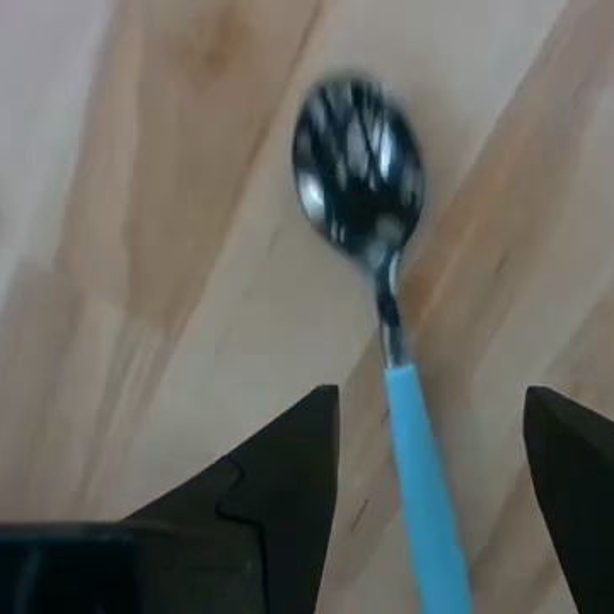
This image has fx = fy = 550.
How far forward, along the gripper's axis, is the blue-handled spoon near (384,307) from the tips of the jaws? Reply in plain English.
The approach depth from the fingertips to the blue-handled spoon near (384,307) is about 0.032 m.
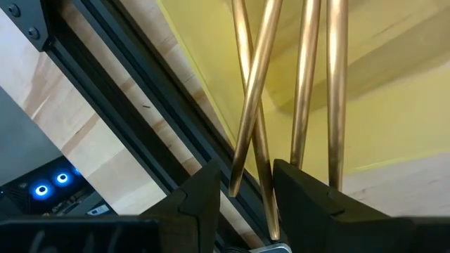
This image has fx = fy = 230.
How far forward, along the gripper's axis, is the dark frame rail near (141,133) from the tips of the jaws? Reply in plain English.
The approach depth from the fingertips to the dark frame rail near (141,133) is about 0.088 m.
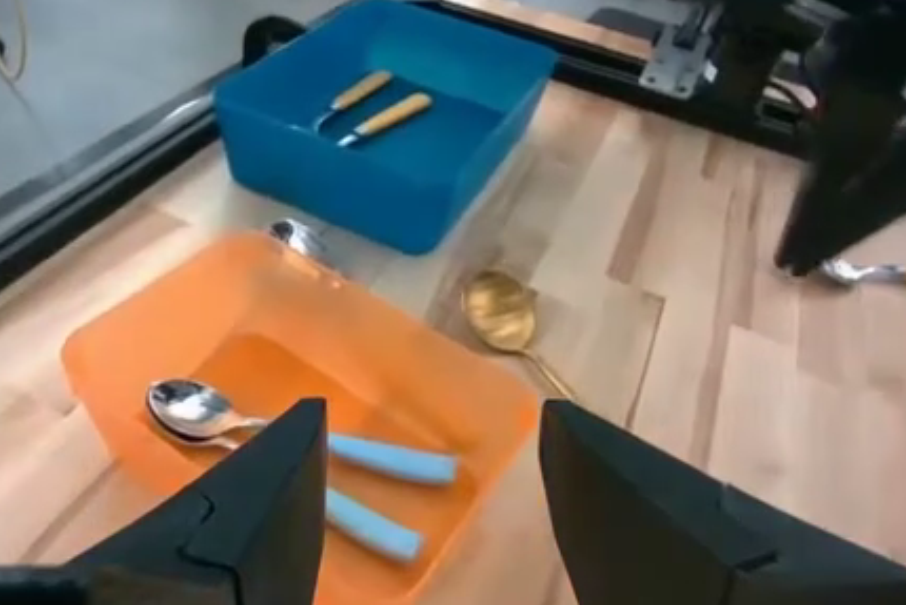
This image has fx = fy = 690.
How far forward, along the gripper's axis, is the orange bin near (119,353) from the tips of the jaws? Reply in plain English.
The approach depth from the fingertips to the orange bin near (119,353) is about 0.206 m.
